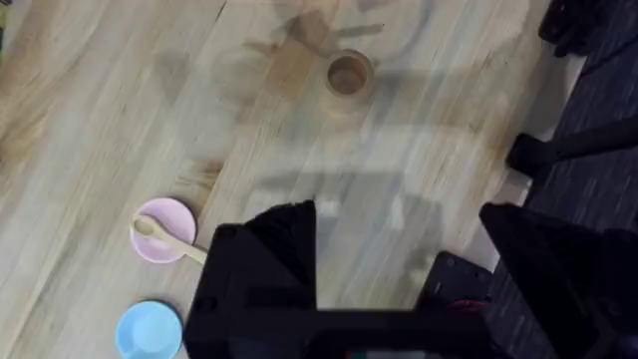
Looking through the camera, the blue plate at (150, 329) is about 43.8cm away.
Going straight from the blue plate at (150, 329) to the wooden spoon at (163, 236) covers 11.4cm.
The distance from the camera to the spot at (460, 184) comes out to 45.3cm.
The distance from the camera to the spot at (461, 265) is 43.6cm.
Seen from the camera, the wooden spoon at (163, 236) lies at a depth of 43.6cm.
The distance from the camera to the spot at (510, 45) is 46.4cm.
